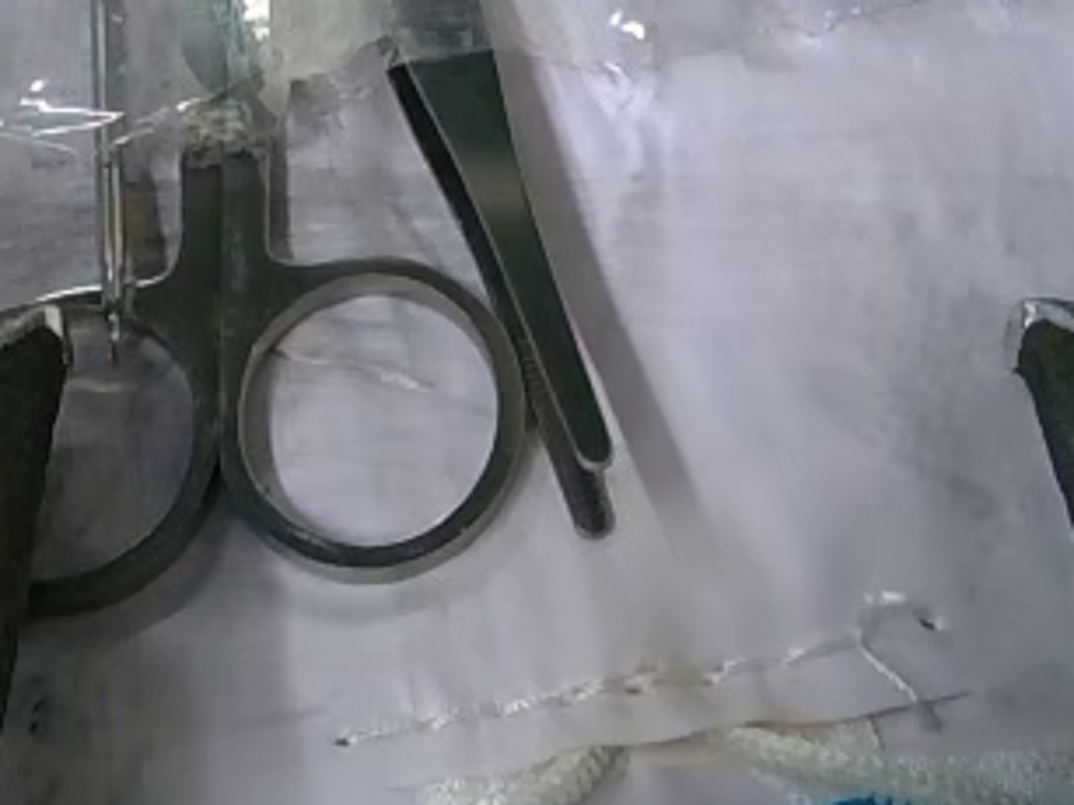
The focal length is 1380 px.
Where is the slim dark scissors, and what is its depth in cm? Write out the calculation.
Position in the image: (225, 299)
Opposite edges: (104, 285), (491, 313)
Size in the image = sqrt((491 - 104)^2 + (313 - 285)^2) = 388 px
Actual size ≈ 3.1 cm
Distance = focal length * actual size / size in the image = 1380 * 3.1 / 388 = 11.0 cm
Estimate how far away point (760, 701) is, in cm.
8.9
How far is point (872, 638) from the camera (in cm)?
9.2
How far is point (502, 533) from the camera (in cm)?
9.6
